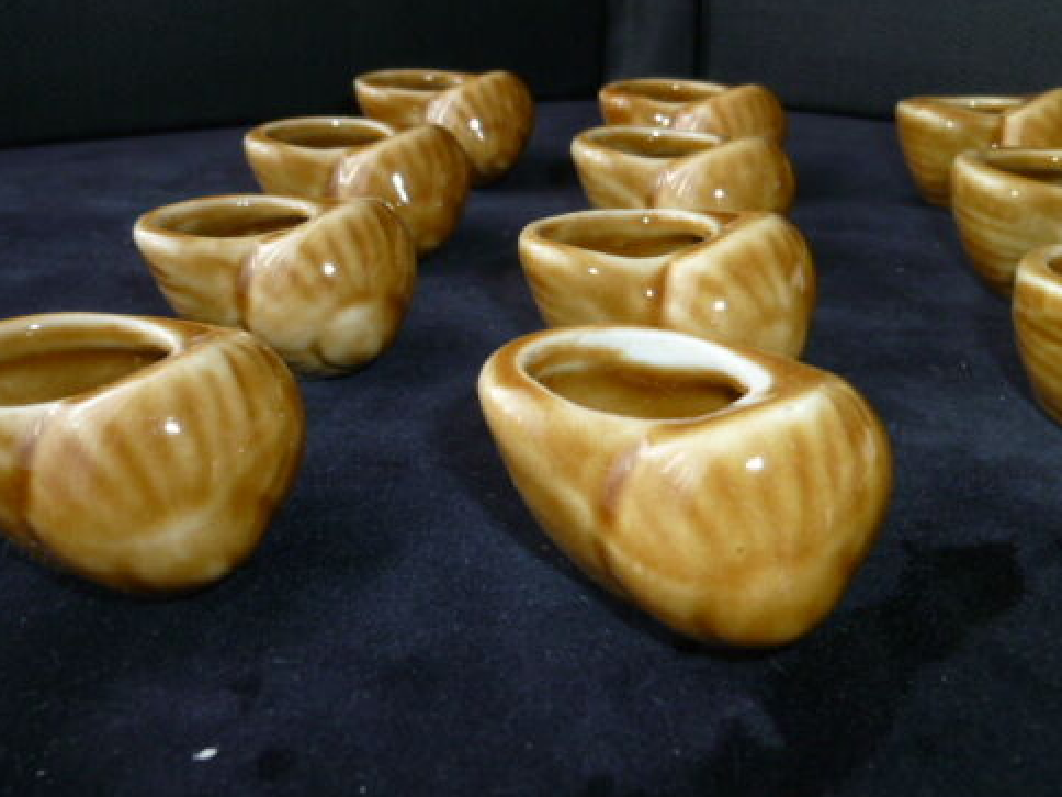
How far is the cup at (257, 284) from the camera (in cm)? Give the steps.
Edge pixels: (132, 242), (416, 256)
Actual size ~ 6.1 cm
Size in pixels = sqrt((416 - 132)**2 + (256 - 242)**2) = 284 px
Focal length ~ 1010 px
Distance = focal length * actual size / size in pixels = 1010 * 6.1 / 284 = 21.7 cm
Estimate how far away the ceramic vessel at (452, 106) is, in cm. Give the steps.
Edge pixels: (357, 108), (535, 111)
Actual size ~ 6.1 cm
Size in pixels = sqrt((535 - 357)**2 + (111 - 108)**2) = 178 px
Distance = focal length * actual size / size in pixels = 1010 * 6.1 / 178 = 34.6 cm
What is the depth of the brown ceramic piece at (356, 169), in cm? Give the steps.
Edge pixels: (248, 131), (462, 215)
Actual size ~ 6.4 cm
Size in pixels = sqrt((462 - 248)**2 + (215 - 131)**2) = 230 px
Distance = focal length * actual size / size in pixels = 1010 * 6.4 / 230 = 28.1 cm
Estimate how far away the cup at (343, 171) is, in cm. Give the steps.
Edge pixels: (247, 131), (462, 214)
Actual size ~ 6.4 cm
Size in pixels = sqrt((462 - 247)**2 + (214 - 131)**2) = 230 px
Distance = focal length * actual size / size in pixels = 1010 * 6.4 / 230 = 28.1 cm
